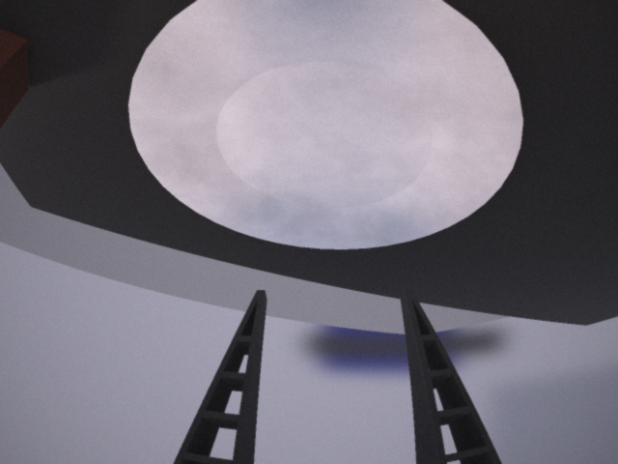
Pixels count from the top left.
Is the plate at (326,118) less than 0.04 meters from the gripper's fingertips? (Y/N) N
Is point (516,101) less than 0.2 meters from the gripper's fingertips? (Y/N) Y
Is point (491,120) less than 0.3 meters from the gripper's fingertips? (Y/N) Y
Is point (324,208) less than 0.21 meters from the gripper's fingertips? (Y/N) Y
